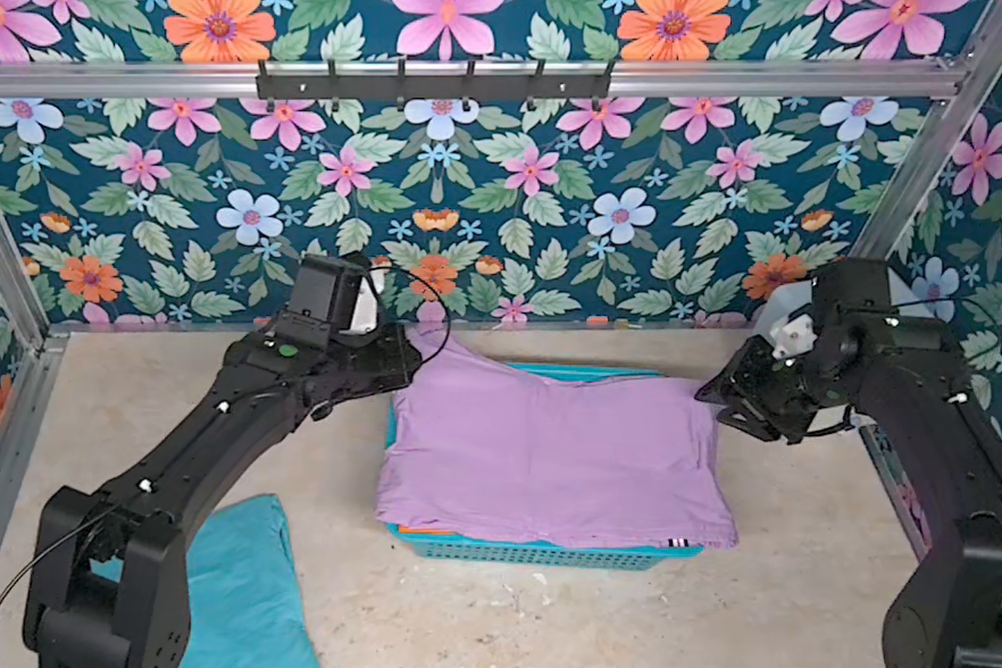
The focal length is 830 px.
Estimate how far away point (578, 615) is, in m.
0.95
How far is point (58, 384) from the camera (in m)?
1.17
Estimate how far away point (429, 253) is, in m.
1.17
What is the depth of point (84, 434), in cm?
111.8
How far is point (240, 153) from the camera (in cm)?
104.9
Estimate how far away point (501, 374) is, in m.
1.03
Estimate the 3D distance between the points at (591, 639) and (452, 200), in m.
0.57
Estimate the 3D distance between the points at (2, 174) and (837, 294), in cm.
96.9
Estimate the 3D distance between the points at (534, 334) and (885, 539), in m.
0.52
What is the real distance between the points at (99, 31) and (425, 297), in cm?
55.2
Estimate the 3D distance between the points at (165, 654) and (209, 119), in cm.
69.1
